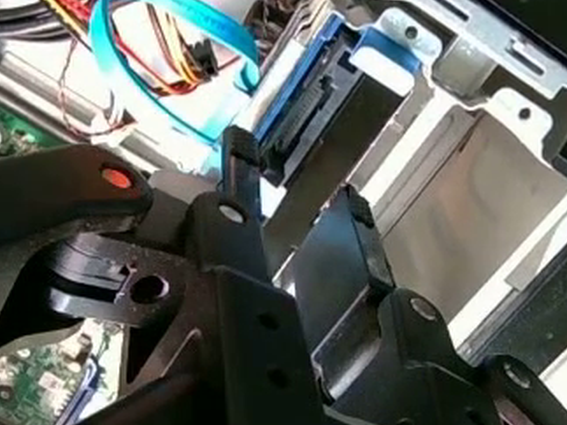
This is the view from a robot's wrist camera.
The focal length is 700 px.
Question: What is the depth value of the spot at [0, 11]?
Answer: 10.8 in

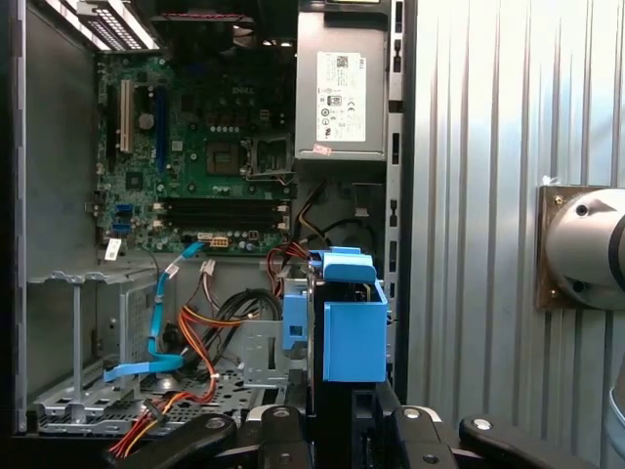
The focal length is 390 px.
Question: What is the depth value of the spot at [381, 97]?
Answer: 13.1 in

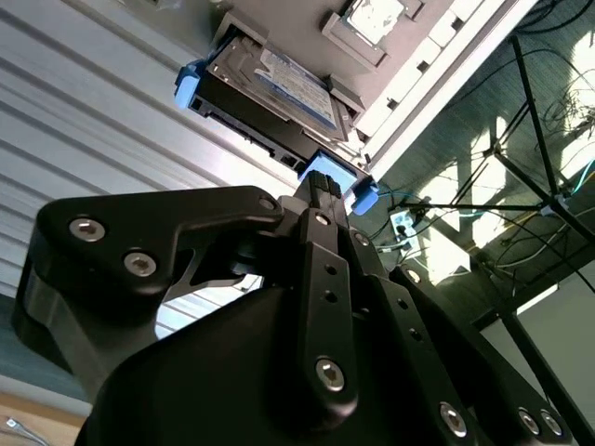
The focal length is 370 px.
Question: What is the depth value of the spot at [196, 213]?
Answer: 3.7 in

